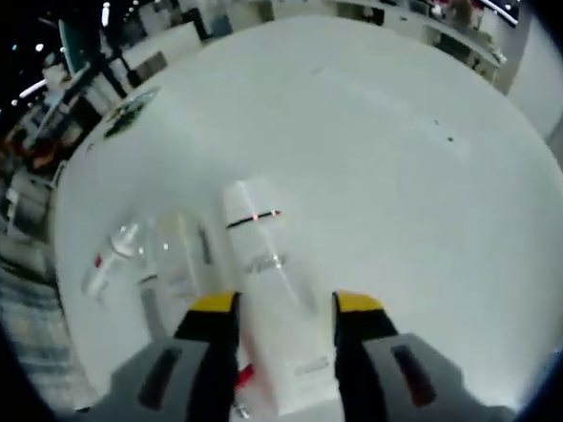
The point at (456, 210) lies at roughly 0.141 meters from the camera.
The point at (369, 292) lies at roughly 0.128 meters from the camera.
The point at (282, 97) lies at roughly 0.234 meters from the camera.
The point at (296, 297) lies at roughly 0.118 meters from the camera.
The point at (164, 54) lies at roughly 1.179 meters from the camera.
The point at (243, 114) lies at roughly 0.228 meters from the camera.
